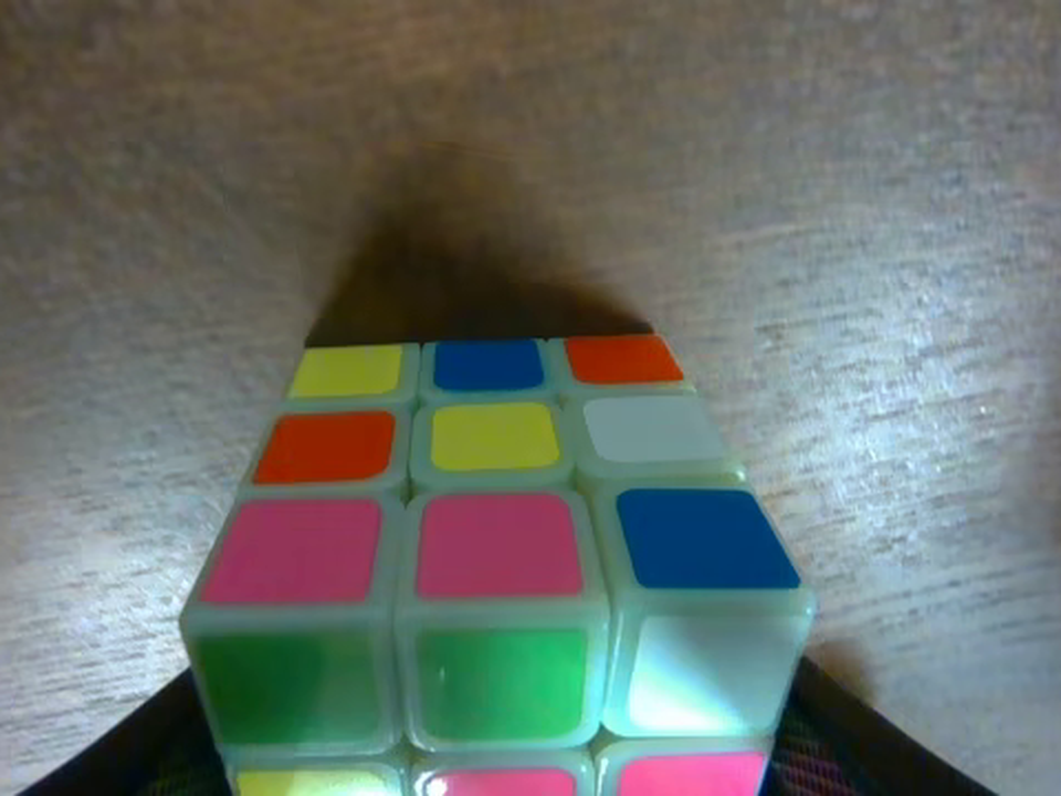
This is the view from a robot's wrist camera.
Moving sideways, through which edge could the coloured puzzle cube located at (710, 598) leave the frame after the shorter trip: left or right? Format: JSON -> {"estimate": "right"}
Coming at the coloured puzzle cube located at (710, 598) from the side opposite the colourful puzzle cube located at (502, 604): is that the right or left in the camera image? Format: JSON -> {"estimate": "right"}
